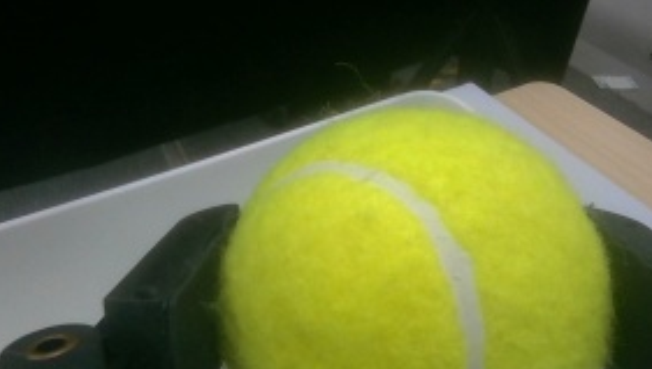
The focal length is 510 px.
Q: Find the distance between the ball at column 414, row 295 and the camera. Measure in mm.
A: 66 mm
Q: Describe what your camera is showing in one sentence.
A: A bright yellow-green tennis ball sits between dark gripper fingers, above a light-coloured tray with a dark area behind it.
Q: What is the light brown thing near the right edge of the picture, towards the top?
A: It looks like part of a flat, wood-coloured surface with a rounded corner.
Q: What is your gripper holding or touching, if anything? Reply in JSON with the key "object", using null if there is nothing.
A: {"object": "tennis ball"}
